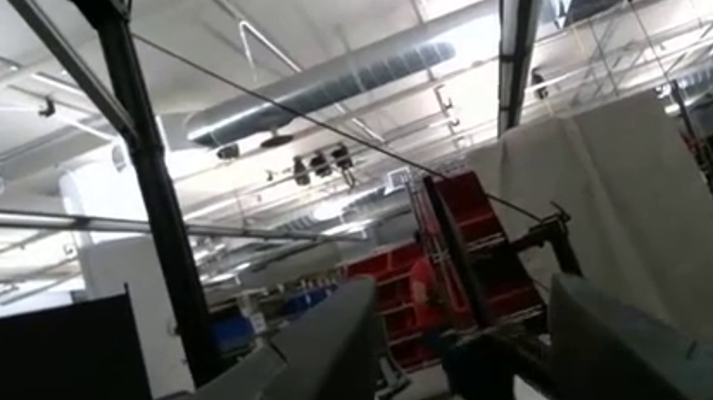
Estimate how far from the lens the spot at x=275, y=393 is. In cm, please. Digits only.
6.2

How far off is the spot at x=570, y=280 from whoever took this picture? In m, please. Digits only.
0.096

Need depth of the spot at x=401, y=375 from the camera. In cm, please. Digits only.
404.4

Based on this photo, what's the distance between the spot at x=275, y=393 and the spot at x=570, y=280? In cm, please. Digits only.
5.9

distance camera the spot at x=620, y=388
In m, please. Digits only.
0.073

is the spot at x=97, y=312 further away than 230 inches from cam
No

